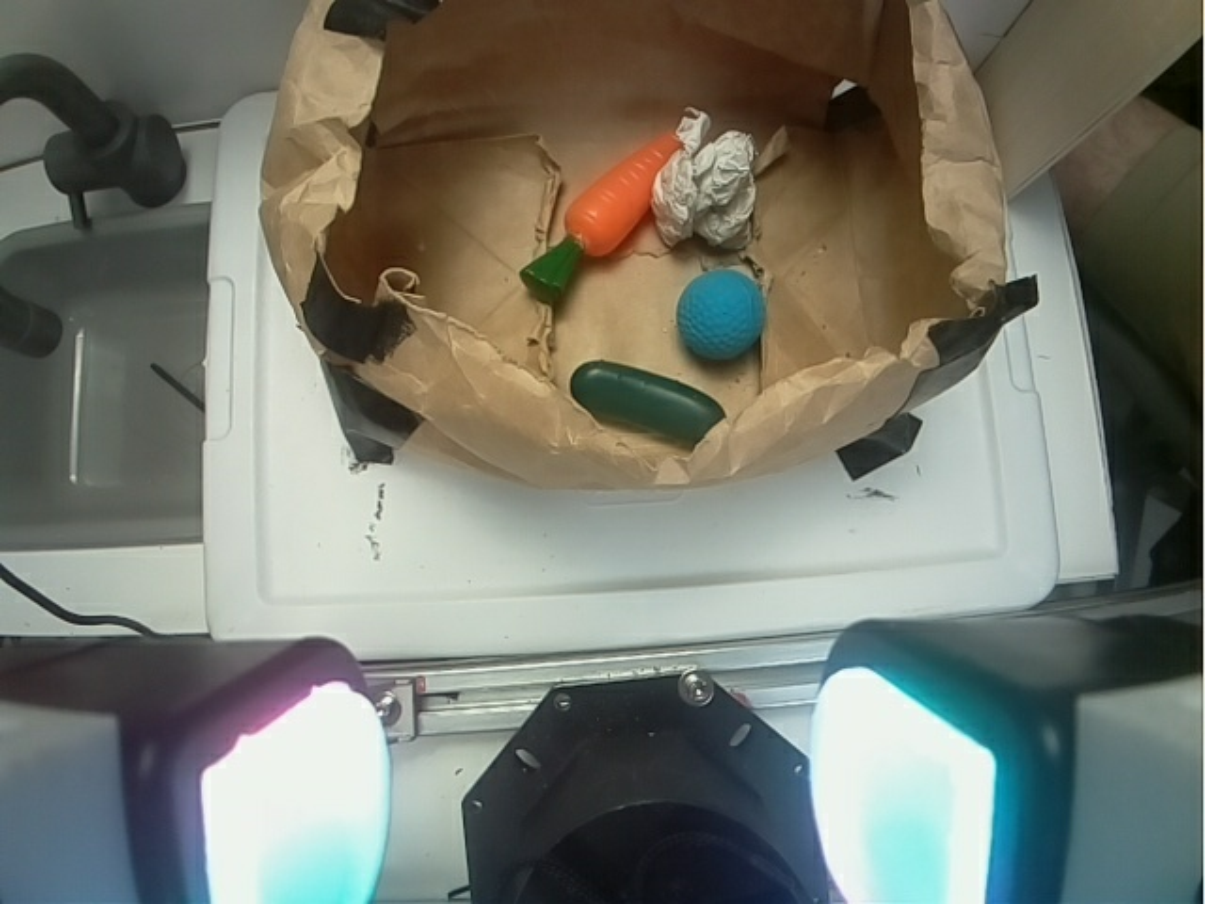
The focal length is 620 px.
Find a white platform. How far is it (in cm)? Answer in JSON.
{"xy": [624, 535], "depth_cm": 28.7}
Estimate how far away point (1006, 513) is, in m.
0.288
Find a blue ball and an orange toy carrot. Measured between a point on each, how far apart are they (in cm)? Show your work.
Blue ball: pixel (722, 313), depth ≈ 26.9 cm
Orange toy carrot: pixel (612, 208), depth ≈ 28.0 cm
Offset in the image plane ≈ 6.9 cm
Depth offset = 28.0 − 26.9 = 1.1 cm
Straight-line distance = √(offset in the image plane² + depth offset²) = √(6.9² + 1.1²) = 7.0 cm
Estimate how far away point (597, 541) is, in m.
0.287
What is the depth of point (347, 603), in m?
0.290
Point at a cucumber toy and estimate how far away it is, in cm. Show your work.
Position in the image: (646, 400)
Edges: (636, 431), (655, 374)
Span in the image = √((655 − 636)² + (431 − 374)²) = 60 px
Real span ≈ 2.7 cm
Depth = focal length × real span ÷ span in the image = 620 × 2.7 ÷ 60 = 27.9 cm
